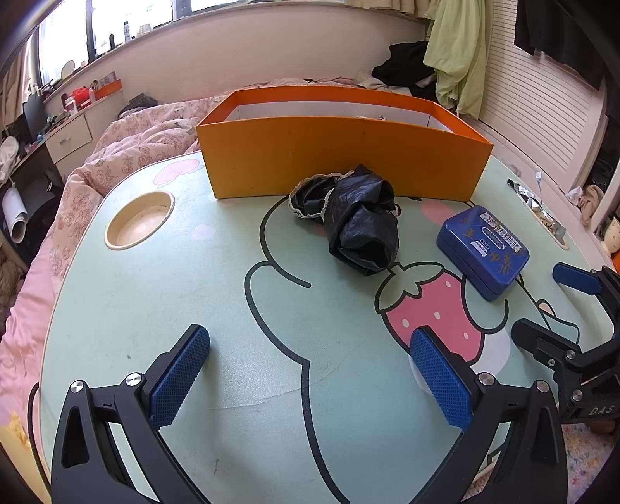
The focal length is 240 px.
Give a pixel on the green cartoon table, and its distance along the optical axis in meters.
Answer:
[194,291], 0.131 meters

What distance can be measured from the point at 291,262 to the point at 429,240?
100mm

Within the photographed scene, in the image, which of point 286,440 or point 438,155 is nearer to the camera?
point 286,440

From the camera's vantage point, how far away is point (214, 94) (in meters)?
1.042

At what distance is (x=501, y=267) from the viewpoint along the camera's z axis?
11.7cm

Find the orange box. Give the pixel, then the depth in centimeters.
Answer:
(341,155), 15.9 centimeters

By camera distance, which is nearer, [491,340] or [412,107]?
[491,340]

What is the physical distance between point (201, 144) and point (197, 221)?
0.060 m

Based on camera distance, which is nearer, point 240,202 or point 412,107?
point 240,202

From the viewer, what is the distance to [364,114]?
0.238m

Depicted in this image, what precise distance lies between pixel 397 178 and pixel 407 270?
0.263 feet

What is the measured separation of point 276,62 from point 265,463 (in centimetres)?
148.0

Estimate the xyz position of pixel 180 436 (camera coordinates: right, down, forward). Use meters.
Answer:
(-0.060, 0.084, 0.078)

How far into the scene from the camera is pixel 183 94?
38.73 inches

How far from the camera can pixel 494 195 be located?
0.687ft

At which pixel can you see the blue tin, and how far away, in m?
(483, 250), 0.125 m

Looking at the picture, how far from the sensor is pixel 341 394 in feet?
0.315

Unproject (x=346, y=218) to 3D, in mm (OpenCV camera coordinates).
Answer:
(18, -20, 112)

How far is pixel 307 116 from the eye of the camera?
135 millimetres

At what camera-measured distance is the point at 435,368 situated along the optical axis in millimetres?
80
